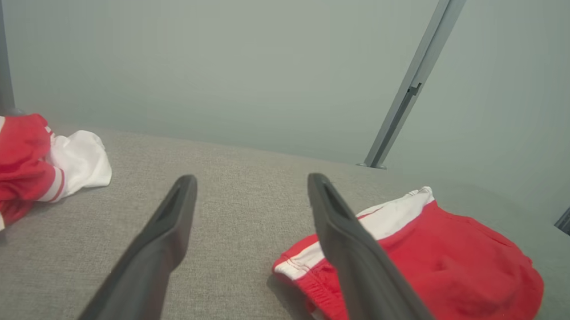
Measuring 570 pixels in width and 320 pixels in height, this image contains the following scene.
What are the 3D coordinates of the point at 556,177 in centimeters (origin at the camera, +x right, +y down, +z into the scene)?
(99.5, 6.6, 108.4)

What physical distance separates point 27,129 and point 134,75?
41.8 cm

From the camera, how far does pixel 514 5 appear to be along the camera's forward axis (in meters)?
0.733

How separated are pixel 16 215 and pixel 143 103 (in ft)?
1.679

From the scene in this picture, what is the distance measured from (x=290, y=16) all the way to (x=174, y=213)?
65.7 centimetres

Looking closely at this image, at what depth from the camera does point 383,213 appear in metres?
0.329

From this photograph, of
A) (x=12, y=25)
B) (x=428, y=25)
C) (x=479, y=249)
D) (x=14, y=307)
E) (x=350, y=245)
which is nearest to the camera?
(x=350, y=245)

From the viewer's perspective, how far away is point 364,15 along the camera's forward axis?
2.209 ft

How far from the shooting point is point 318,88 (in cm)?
73.9

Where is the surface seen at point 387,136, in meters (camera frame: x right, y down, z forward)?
(0.300, -0.068, 0.864)

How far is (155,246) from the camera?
68mm

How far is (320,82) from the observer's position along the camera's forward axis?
28.87 inches

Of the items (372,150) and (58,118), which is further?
(372,150)

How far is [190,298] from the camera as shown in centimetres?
19.5

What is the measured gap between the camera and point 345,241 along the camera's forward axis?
0.076 metres

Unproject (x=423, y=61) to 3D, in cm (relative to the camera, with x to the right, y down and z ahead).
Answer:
(36.2, -26.0, 76.9)

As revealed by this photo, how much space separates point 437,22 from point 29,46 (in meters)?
0.956

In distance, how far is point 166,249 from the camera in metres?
0.071

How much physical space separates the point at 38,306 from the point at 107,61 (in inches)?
23.44

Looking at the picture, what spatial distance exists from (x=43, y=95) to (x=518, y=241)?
963mm

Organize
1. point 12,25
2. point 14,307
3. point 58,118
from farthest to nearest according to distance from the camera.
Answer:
point 58,118 > point 12,25 > point 14,307

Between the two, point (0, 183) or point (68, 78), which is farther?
point (68, 78)

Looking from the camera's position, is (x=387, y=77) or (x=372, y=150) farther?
(x=372, y=150)
